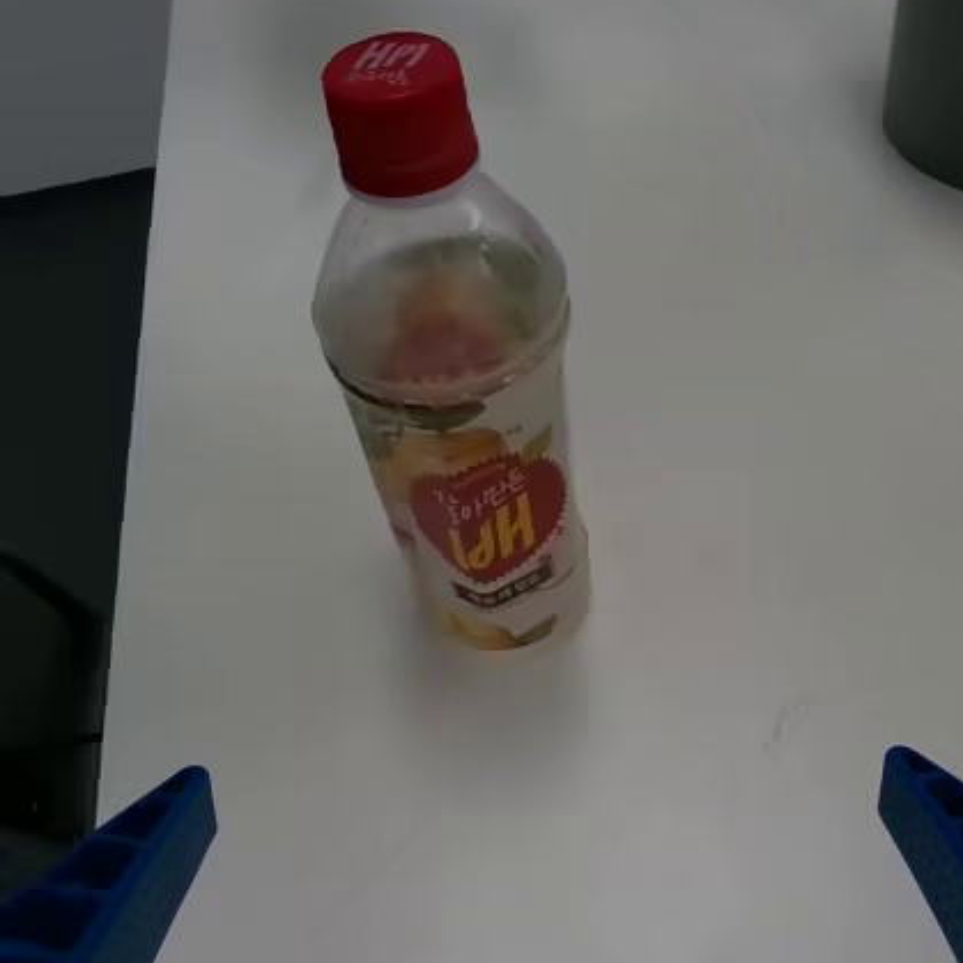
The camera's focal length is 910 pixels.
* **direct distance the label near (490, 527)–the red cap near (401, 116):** 12.1 cm.
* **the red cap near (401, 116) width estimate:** 2.9 cm.
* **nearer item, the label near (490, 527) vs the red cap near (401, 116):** The red cap.
